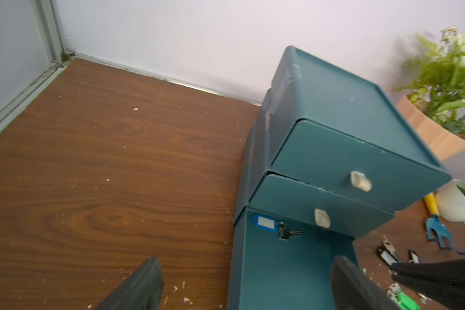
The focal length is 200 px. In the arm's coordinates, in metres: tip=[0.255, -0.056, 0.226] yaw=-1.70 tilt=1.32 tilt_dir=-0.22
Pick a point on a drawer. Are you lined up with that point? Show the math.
Drawer: at (285, 197)
Where the gripper would land, going straight down: below the image
Gap right in the image ≈ 0.088 m
Gap up in the image ≈ 0.112 m
Image right, in the arm's axes = (cos(yaw), sin(yaw)) = (cos(-1.70), sin(-1.70)) = (-0.129, -0.992)
Image up, in the arm's axes = (-sin(yaw), cos(yaw)) = (0.992, -0.129)
Move = gap right × image right + gap up × image up = 0.088 × (-0.129, -0.992) + 0.112 × (0.992, -0.129) = (0.100, -0.102) m
Target = tip + move = (0.255, -0.056) + (0.100, -0.102) = (0.355, -0.158) m
Distance to move = √(0.100² + (-0.102)²) = 0.143 m
Lined up (within 0.02 m)? 0.143 ≥ 0.02, so no
